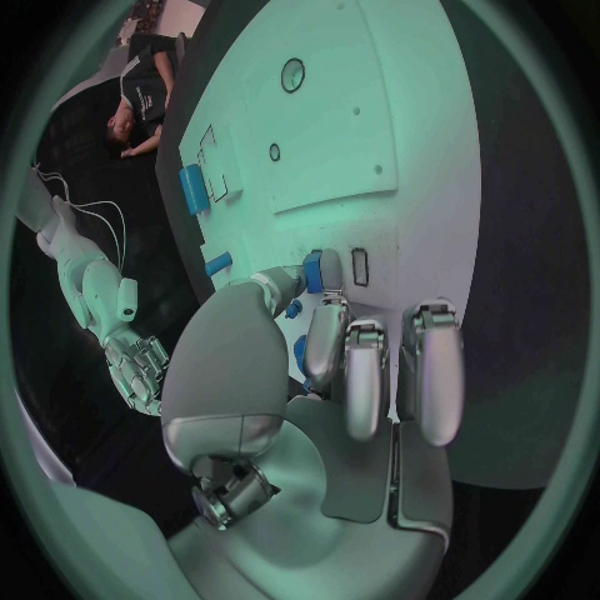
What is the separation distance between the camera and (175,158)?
26.4 centimetres

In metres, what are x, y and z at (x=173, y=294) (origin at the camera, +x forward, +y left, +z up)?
(0.919, 0.866, 0.033)

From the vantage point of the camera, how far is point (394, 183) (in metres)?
0.080

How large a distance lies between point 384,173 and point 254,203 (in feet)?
0.441

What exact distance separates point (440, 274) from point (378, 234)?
0.048 meters

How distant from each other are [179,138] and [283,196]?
30.6 centimetres

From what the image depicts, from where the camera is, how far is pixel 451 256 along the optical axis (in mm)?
80

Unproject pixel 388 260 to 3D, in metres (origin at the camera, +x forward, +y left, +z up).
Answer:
(0.104, -0.056, 0.021)

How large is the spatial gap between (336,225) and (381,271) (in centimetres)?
4.1

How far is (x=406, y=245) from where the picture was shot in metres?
0.096

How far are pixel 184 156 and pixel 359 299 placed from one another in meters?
0.346

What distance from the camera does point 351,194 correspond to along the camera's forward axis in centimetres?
9.8

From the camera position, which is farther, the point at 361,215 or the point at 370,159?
the point at 361,215

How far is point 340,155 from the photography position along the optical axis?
91mm

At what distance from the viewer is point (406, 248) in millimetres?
97

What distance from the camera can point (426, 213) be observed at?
3.15 inches

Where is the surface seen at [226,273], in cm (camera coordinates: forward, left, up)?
(25.6, 12.5, 3.6)

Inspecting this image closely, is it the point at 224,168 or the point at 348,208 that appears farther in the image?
the point at 224,168

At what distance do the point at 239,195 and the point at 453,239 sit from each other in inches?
8.12

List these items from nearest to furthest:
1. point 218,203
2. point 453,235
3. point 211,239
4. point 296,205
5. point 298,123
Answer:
1. point 453,235
2. point 298,123
3. point 296,205
4. point 218,203
5. point 211,239

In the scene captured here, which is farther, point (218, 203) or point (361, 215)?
point (218, 203)

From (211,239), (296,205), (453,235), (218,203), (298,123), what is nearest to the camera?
(453,235)

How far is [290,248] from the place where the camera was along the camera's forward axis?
0.506ft
